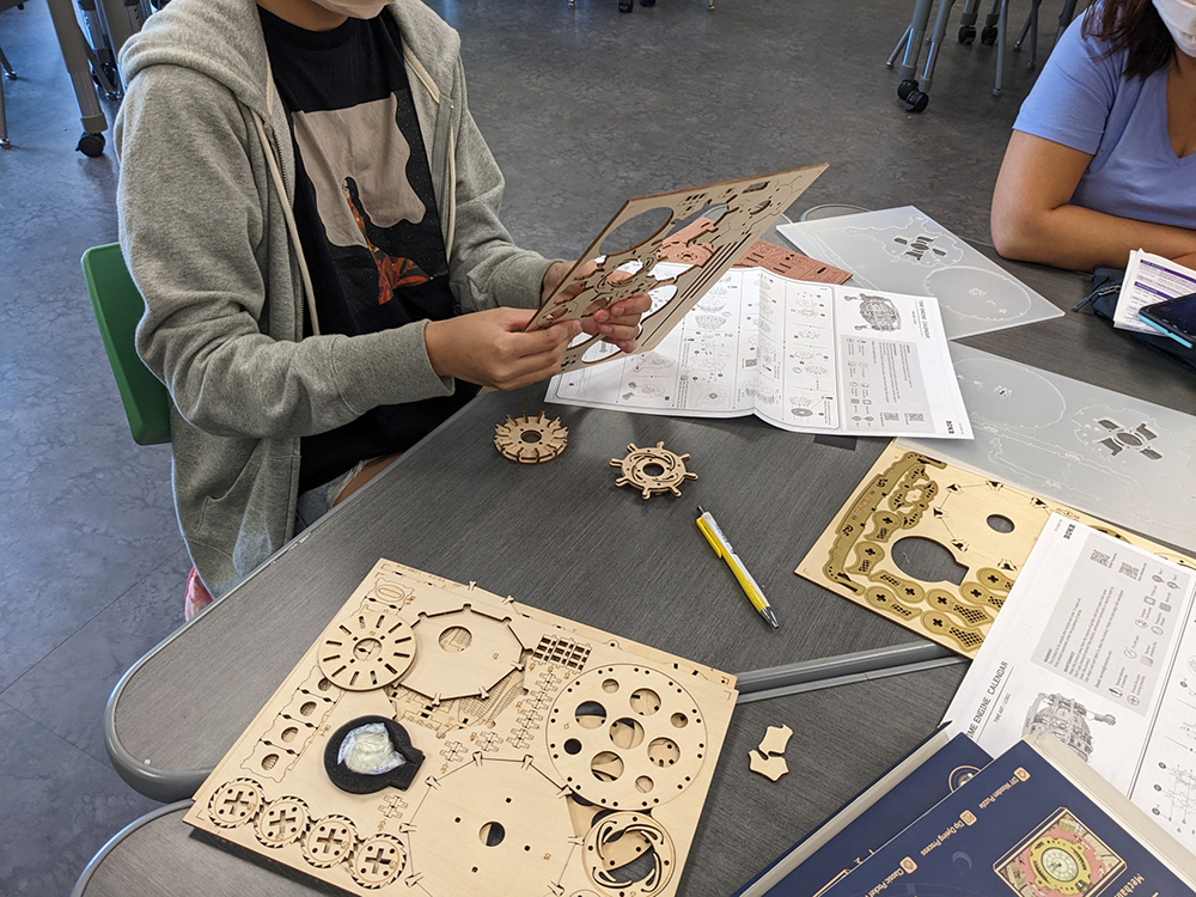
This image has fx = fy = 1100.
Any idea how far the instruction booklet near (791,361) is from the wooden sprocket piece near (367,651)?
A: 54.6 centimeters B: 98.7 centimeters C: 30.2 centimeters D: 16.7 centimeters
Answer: A: 54.6 centimeters
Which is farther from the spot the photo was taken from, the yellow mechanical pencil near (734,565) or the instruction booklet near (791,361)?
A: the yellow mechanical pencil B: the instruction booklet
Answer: B: the instruction booklet
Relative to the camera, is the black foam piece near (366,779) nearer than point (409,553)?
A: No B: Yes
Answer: B: Yes
